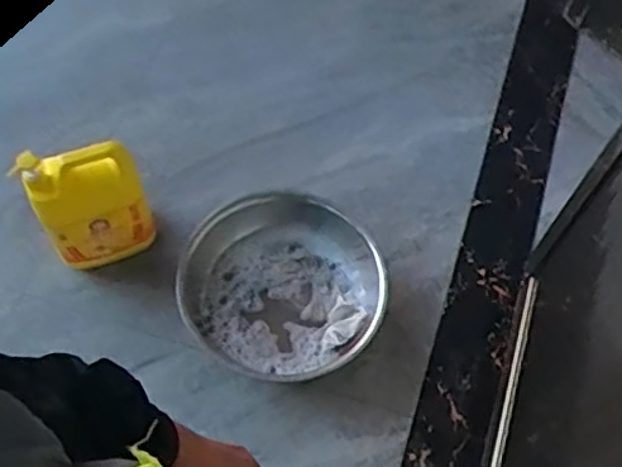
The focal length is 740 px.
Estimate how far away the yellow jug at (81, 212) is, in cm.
148.0
